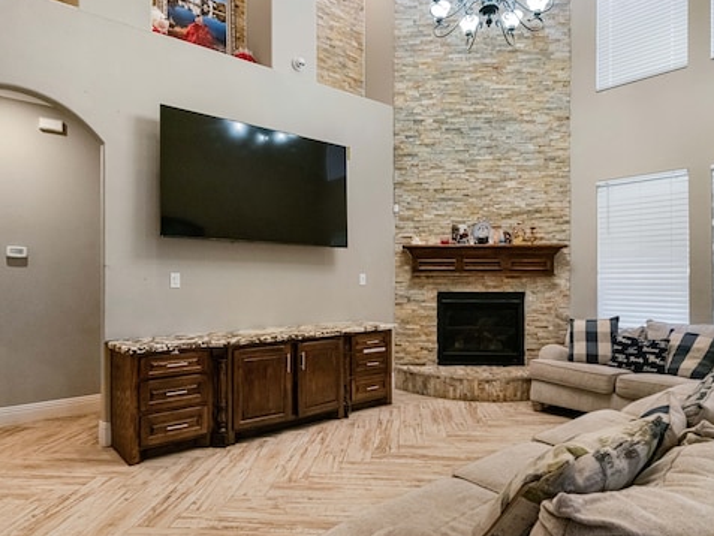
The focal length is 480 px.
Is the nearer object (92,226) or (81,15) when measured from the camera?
(81,15)

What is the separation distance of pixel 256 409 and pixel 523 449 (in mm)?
2170

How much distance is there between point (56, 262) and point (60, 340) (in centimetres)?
71

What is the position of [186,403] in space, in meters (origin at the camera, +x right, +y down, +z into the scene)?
(-1.21, 0.96, 3.45)

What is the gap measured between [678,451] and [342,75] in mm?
5619

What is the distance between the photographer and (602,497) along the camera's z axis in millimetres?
995

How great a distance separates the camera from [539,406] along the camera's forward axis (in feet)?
15.1

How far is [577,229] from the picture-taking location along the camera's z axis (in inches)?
216

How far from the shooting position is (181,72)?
158 inches

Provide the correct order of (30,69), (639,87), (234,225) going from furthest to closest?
(639,87)
(234,225)
(30,69)

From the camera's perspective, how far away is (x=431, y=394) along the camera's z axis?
5.13 metres

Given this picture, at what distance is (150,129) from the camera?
385 centimetres

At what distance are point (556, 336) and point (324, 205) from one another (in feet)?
10.0

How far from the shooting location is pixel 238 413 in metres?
3.65

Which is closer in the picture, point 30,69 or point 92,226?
point 30,69

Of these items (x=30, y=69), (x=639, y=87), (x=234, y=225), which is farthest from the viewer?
(x=639, y=87)

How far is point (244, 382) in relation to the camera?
146 inches

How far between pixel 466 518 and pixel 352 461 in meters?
1.79

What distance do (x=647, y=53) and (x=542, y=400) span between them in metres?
3.74

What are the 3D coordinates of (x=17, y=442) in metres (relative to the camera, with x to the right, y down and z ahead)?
(-2.57, 1.32, 3.71)

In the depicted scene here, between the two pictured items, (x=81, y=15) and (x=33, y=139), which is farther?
(x=33, y=139)

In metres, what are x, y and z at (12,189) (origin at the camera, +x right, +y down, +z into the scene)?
(-2.94, -0.67, 4.22)

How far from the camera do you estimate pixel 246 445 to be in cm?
366
